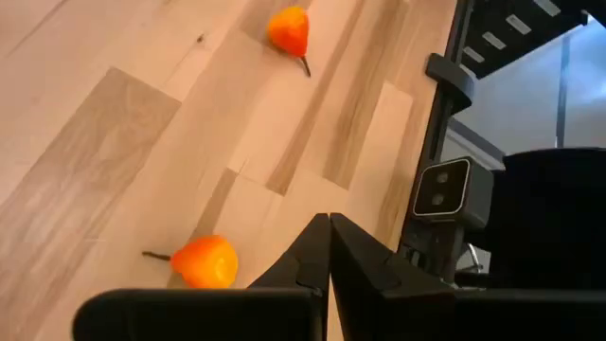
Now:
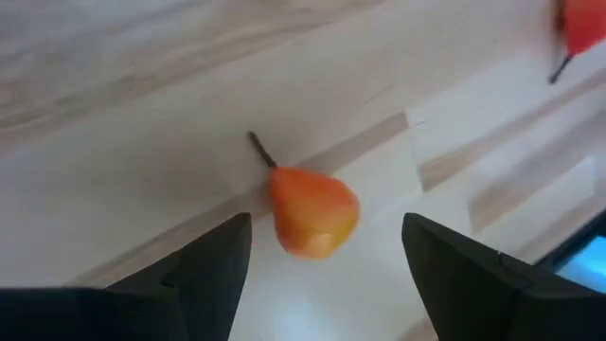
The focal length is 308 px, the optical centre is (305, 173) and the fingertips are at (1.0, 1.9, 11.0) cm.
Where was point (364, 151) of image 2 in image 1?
[221, 206]
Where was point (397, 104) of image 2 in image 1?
[219, 167]
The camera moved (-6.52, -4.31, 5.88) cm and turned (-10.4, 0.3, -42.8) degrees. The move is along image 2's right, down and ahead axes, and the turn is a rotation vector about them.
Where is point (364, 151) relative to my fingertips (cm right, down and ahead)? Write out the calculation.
Same point in image 1: (221, 206)
Lens distortion: small
Without the rotation = (221, 206) rotated by (10.4, -0.3, 42.8) degrees = (238, 87)
Disparity in x = 238 - 364 = -126 px
Pixels from centre = 238 - 305 = -67 px
Depth = (focal length * move right - pixels from centre * move ahead) / disparity = (308 * (-6.52) - (-67) * 5.88) / (-126) = (-2008.16 - (-393.96)) / (-126) = -1614.2 / (-126) = 12.8 cm
Right of the camera = (x - centre x) * depth / focal length = (364 - 305) * 12.8 / 308 = 2.5 cm
Down from the camera = (y - centre y) * depth / focal length = (151 - 173) * 12.8 / 308 = -0.9 cm
Offset = (right, down, depth) - fingertips = (2.5, -0.9, 12.8) - (1.0, 1.9, 11.0) = (1.5, -2.8, 1.8) cm
Between the fingers? no
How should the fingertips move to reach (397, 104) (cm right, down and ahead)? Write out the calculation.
Same point in image 1: (219, 167)
Lens distortion: small
Without the rotation = (219, 167) rotated by (10.4, -0.3, 42.8) degrees = (263, 55)
Disparity in x = 263 - 397 = -134 px
Pixels from centre = 263 - 305 = -42 px
Depth = (focal length * move right - pixels from centre * move ahead) / disparity = (308 * (-6.52) - (-42) * 5.88) / (-134) = (-2008.16 - (-246.96)) / (-134) = -1761.2 / (-134) = 13.1 cm
Right of the camera = (x - centre x) * depth / focal length = (397 - 305) * 13.1 / 308 = 3.9 cm
Down from the camera = (y - centre y) * depth / focal length = (104 - 173) * 13.1 / 308 = -2.9 cm
Offset = (right, down, depth) - fingertips = (3.9, -2.9, 13.1) - (1.0, 1.9, 11.0) = (2.9, -4.8, 2.1) cm
Between the fingers? no
